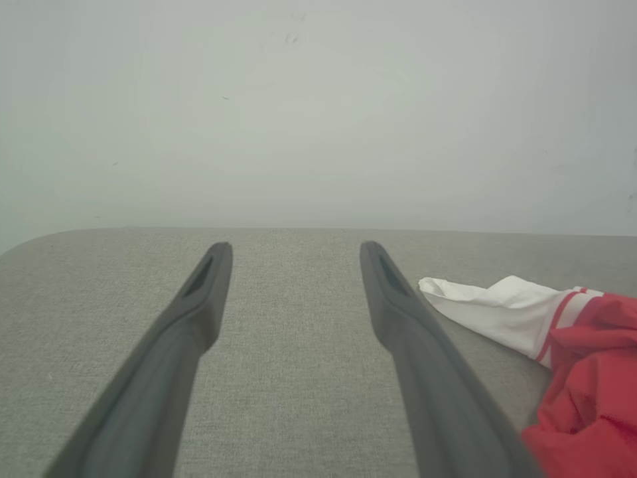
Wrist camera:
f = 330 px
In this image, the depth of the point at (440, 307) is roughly 32.0 centimeters.
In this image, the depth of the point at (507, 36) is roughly 51.4 centimeters.
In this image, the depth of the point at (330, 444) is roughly 21.0 centimeters.
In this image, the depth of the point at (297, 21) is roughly 47.8 centimeters.
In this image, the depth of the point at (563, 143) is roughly 60.9 centimeters.
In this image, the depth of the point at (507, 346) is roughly 28.2 centimeters.
